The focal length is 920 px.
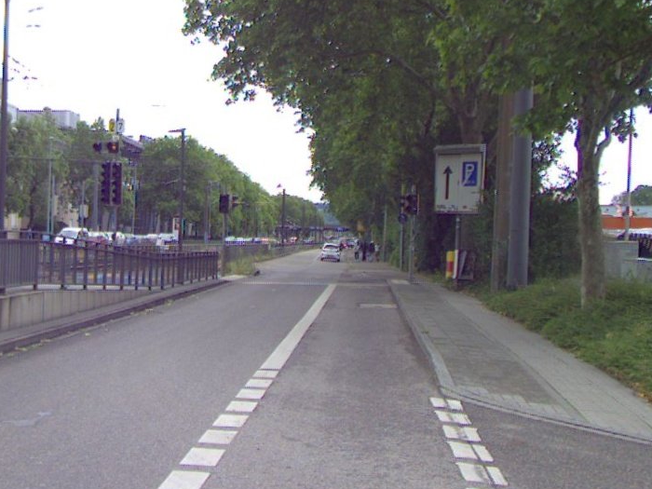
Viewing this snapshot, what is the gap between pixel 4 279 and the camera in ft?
44.1

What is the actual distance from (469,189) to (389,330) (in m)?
14.9

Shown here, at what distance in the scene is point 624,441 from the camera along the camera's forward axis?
783 cm

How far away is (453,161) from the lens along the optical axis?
2986 centimetres

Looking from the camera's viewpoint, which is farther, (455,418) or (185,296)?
(185,296)

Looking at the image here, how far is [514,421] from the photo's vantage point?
8205 mm

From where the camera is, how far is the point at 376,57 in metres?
37.6

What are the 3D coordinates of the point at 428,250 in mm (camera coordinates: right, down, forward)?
(4185, 257, 41860)

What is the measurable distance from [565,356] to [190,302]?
9.83 m

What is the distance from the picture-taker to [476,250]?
31223mm

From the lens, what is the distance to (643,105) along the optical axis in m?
21.8

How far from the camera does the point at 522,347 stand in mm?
12932

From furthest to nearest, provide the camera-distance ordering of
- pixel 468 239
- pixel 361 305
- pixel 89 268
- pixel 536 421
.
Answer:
pixel 468 239 → pixel 361 305 → pixel 89 268 → pixel 536 421

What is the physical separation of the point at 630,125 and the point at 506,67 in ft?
17.3

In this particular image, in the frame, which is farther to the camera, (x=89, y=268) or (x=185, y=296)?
(x=185, y=296)

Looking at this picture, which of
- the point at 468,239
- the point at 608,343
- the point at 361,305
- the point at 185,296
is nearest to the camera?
the point at 608,343

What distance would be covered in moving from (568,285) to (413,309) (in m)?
2.67

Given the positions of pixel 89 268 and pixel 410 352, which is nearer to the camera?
pixel 410 352

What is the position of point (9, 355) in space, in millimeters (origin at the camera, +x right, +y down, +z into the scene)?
(-3872, 1327, 10812)

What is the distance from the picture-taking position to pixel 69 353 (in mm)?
11117

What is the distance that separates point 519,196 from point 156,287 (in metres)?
9.04

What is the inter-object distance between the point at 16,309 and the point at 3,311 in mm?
486

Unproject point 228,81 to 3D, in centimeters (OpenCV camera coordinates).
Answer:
(-350, -556, 3263)
